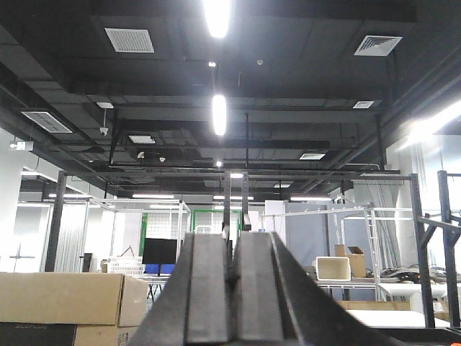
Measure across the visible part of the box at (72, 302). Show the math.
Real size: about 13.2 cm
Edges: (72, 323), (73, 273)
Size in the image = sqrt((73 - 72)^2 + (323 - 273)^2) = 50 px
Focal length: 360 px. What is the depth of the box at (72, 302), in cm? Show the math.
Distance from the camera = focal length * real size / size in the image = 360 * 13.2 / 50 = 95.0 cm
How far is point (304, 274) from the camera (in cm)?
8.9
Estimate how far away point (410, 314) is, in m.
2.275
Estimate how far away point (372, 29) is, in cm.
364.3
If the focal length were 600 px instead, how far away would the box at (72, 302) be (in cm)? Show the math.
Distance from the camera = focal length * real size / size in the image = 600 * 13.2 / 50 = 158.4 cm
